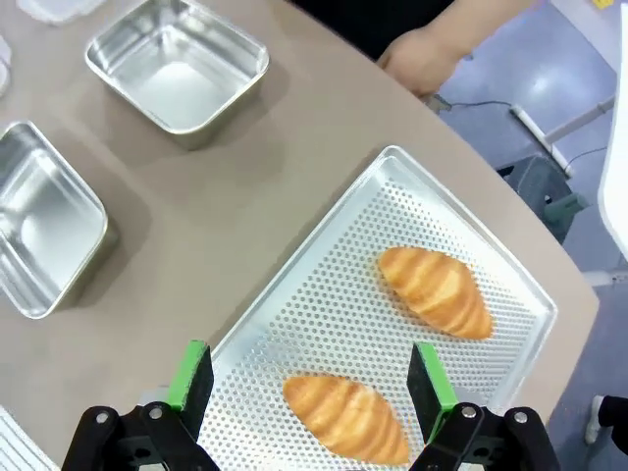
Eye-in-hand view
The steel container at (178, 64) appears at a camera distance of 35.2 cm.
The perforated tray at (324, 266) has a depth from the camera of 34.4 cm.
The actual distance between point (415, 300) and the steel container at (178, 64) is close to 36.1 cm.
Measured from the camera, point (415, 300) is 32.1 cm away.
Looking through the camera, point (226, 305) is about 32.2 cm away.
